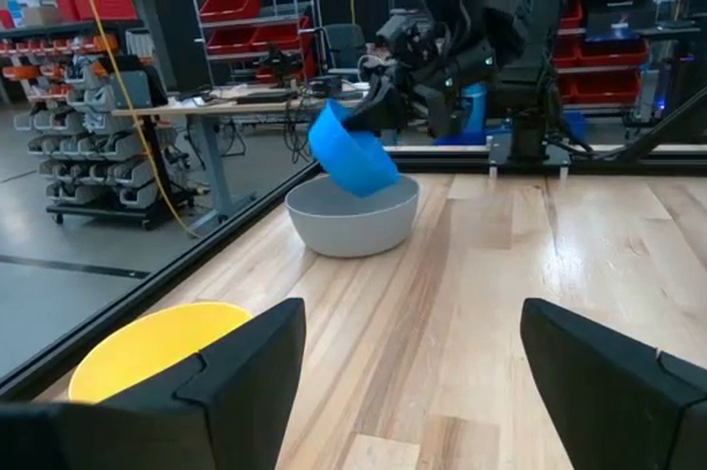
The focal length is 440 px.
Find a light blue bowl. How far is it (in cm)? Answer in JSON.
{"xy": [351, 145], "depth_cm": 45.1}
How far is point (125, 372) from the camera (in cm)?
30.1
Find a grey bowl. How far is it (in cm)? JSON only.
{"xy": [346, 220], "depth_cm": 45.7}
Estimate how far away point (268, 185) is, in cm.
324.0
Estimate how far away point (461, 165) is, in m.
0.727
